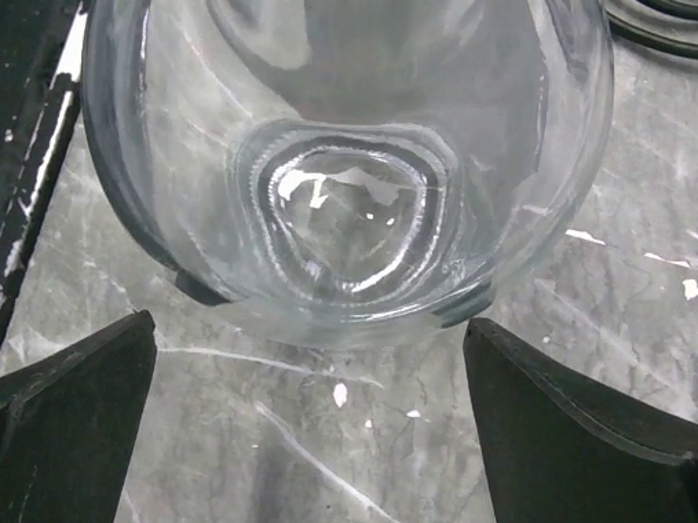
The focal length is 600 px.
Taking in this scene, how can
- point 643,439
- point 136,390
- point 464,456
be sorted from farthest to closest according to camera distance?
point 464,456 > point 136,390 > point 643,439

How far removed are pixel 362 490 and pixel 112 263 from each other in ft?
0.432

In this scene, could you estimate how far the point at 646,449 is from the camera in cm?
6.9

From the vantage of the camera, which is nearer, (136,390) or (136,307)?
(136,390)

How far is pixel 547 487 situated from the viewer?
0.092m

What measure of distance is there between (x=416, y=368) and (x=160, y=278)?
106mm

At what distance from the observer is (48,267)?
0.234 m

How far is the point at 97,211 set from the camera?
237mm

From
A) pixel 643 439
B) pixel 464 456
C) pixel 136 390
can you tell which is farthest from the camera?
pixel 464 456

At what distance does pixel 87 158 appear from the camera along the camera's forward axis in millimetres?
239

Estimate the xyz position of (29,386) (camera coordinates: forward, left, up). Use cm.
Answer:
(9.5, 5.2, -2.0)

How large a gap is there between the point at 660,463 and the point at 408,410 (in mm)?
172

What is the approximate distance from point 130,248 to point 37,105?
72 mm

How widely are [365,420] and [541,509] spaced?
13.8 cm

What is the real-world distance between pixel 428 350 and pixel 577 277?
6.5 cm

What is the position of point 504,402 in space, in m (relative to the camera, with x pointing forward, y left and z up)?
(0.114, -0.029, -0.027)

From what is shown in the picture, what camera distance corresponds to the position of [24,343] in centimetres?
23.1

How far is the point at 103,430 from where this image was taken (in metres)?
0.117

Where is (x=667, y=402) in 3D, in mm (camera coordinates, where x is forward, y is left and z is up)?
(232, -121, -54)

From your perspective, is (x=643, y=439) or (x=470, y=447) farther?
(x=470, y=447)

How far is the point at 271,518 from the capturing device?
0.738ft

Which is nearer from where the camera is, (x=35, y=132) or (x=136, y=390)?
(x=136, y=390)

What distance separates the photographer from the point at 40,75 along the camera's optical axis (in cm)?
24.2
